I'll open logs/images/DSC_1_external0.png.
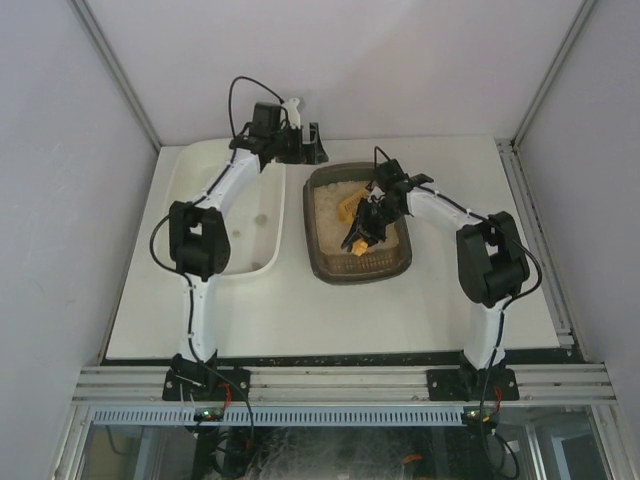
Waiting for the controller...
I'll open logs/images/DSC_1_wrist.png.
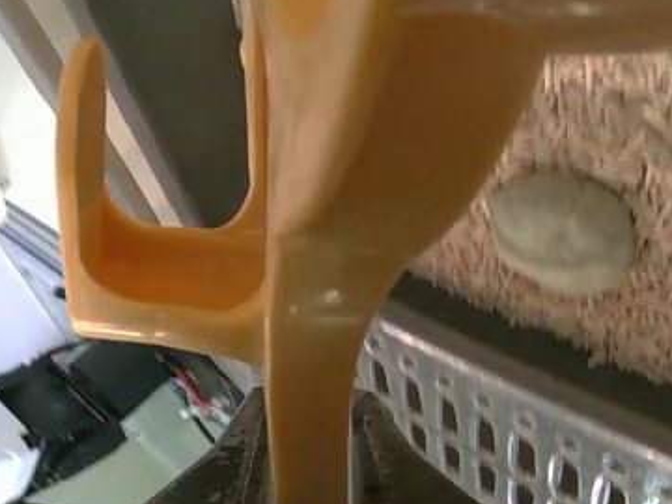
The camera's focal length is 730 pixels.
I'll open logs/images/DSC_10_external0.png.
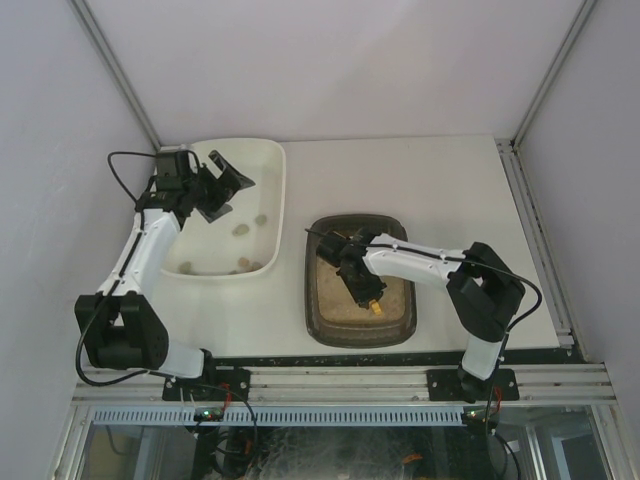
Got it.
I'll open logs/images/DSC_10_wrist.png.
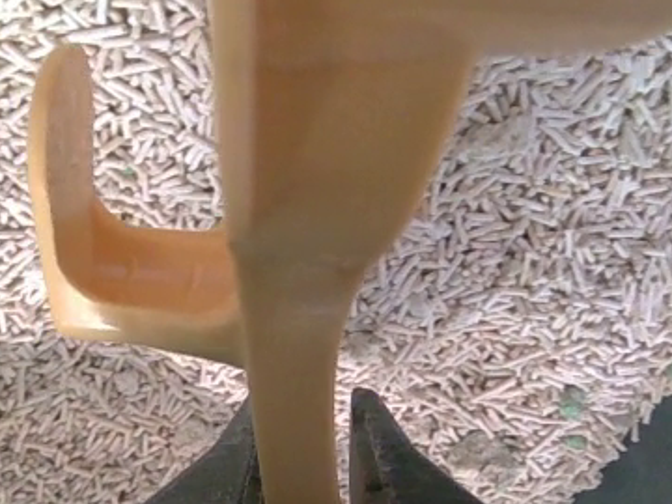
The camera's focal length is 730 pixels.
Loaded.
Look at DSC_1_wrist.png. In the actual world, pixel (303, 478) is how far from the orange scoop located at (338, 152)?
41 millimetres
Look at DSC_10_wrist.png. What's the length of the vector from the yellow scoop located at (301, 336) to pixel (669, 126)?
91 millimetres
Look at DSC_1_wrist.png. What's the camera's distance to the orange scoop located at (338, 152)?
72 millimetres
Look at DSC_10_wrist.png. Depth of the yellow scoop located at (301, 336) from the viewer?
86 millimetres
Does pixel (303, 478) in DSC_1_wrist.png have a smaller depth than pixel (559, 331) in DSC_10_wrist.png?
yes
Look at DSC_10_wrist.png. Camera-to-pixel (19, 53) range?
115 millimetres
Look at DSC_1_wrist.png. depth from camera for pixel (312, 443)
88 millimetres
